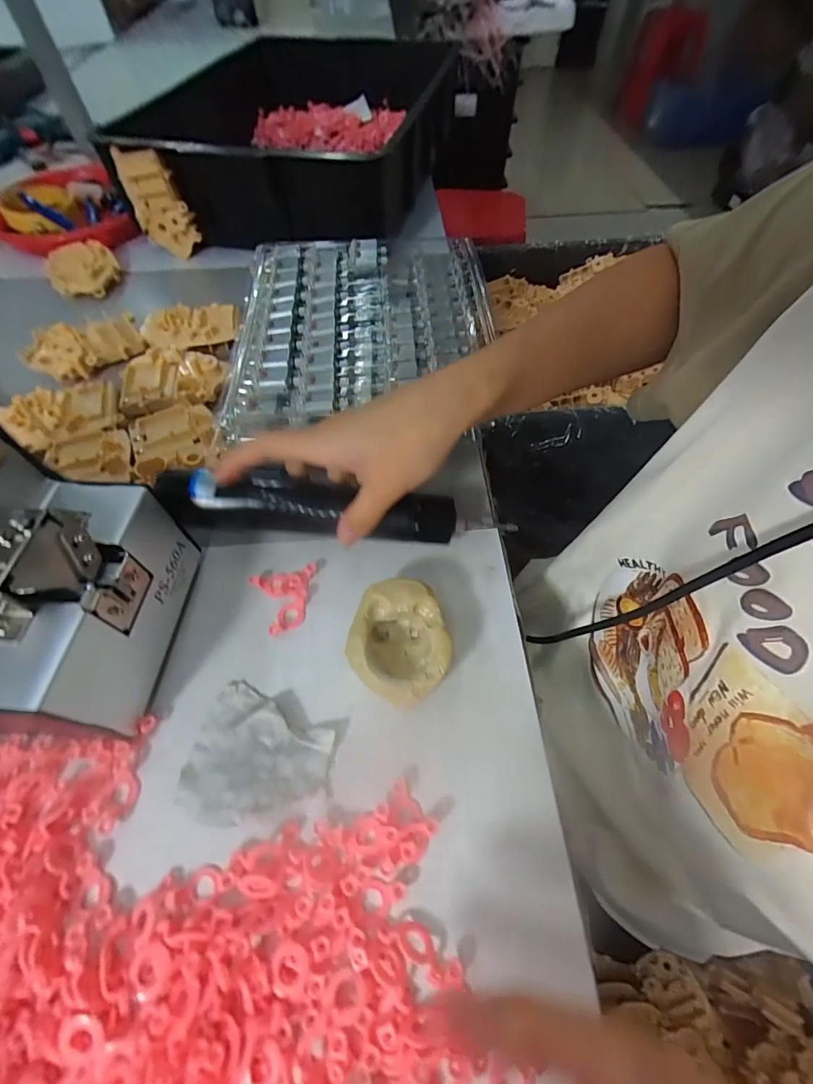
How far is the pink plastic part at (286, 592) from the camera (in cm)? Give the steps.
Edges: (249, 582), (319, 566)
Physical size across the view ≈ 4.8 cm
Size in the image = √((319 − 249)² + (582 − 566)²) = 72 px
Focal length ≈ 430 px
Depth = focal length × physical size / size in the image = 430 × 4.8 / 72 = 28.7 cm
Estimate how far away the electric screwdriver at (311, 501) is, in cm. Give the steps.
Edges: (153, 492), (458, 512)
Physical size across the view ≈ 20.4 cm
Size in the image = √((458 − 153)² + (512 − 492)²) = 306 px
Depth = focal length × physical size / size in the image = 430 × 20.4 / 306 = 28.7 cm
